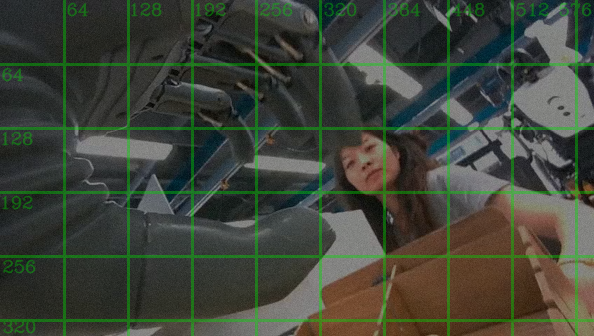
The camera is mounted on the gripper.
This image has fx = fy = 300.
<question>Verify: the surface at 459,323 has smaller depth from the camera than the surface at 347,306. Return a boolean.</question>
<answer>True</answer>
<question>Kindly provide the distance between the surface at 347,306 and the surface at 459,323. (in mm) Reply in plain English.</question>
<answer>Between the surface at 347,306 and the surface at 459,323, the distance is 89 mm.</answer>
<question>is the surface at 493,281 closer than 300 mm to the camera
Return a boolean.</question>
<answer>True</answer>
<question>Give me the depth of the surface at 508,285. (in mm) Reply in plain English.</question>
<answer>In camera coordinates, the surface at 508,285 has a depth of 195 mm.</answer>
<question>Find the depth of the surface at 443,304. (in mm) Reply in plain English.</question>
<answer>The camera's distance to the surface at 443,304 comes out to 222 mm.</answer>
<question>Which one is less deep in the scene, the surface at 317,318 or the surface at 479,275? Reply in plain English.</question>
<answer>Of the two, the surface at 317,318 and the surface at 479,275, the one nearest the camera is the surface at 479,275.</answer>
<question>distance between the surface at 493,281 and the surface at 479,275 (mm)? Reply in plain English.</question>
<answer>Going straight from the surface at 493,281 to the surface at 479,275 covers 9 mm.</answer>
